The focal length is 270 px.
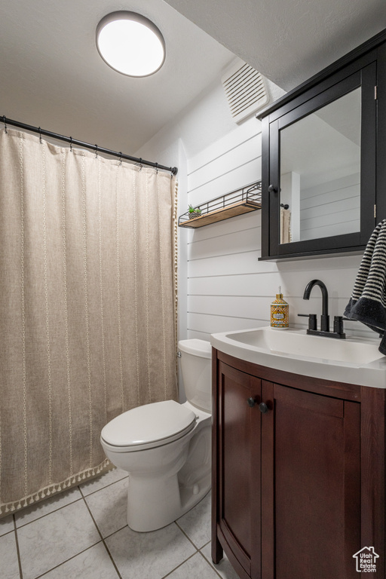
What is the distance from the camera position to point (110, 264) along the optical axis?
1734 mm

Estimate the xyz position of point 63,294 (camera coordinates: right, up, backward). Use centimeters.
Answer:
(-76, -3, -156)

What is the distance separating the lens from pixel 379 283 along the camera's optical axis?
0.71m

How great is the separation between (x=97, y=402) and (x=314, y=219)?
158 centimetres

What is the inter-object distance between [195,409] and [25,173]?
1.62 m

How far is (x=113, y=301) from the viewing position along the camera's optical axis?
1740 millimetres

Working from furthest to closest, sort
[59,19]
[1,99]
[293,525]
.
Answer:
[1,99] → [59,19] → [293,525]

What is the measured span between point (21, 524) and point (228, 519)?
1078 millimetres

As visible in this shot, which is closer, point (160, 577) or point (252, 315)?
point (160, 577)

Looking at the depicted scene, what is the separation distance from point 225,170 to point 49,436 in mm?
1902

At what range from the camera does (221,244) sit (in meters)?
1.76

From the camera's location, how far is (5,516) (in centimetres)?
138

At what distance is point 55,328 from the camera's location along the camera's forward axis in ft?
5.03

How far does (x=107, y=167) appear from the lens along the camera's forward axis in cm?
174

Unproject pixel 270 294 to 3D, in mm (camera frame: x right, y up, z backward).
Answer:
(417, -26, -1438)

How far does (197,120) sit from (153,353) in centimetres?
170

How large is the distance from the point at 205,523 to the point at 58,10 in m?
2.62

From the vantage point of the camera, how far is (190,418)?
4.39 feet

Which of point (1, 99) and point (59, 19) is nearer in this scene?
point (59, 19)

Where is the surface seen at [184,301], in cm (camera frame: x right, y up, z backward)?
(-7, -9, -209)

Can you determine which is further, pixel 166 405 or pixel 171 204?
pixel 171 204

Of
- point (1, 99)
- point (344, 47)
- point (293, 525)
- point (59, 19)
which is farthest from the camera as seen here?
point (1, 99)

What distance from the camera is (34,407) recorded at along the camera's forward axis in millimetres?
1458
